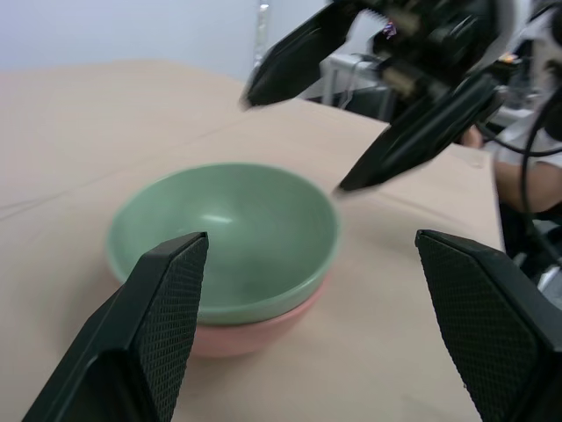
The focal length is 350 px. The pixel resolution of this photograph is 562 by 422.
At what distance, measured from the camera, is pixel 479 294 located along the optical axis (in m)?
0.071

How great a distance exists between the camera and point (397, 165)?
0.125 m

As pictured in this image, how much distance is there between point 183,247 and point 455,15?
0.149 metres

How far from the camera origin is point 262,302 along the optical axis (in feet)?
0.516

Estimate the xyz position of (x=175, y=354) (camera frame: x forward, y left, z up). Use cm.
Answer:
(7.4, 2.3, -3.1)

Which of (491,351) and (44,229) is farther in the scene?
(44,229)

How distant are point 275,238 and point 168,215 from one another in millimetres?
79

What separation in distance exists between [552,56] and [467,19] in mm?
155

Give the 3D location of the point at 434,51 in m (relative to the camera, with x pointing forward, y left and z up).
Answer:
(0.154, -0.069, 0.073)

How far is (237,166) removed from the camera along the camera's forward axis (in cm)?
26.9

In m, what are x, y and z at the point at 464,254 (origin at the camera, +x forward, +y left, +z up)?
(0.078, -0.042, -0.010)

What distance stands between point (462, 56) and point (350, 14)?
58 mm

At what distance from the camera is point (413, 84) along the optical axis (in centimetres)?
16.6

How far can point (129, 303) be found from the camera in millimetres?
63

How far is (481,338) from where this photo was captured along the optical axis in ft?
0.229

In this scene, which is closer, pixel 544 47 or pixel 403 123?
pixel 403 123

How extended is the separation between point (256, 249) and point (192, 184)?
0.070 metres

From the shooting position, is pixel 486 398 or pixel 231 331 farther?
pixel 231 331

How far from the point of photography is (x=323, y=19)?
0.167 m

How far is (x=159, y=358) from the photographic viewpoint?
2.58 inches

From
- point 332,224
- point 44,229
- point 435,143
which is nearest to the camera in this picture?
point 435,143

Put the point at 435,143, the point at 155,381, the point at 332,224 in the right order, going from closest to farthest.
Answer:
the point at 155,381, the point at 435,143, the point at 332,224
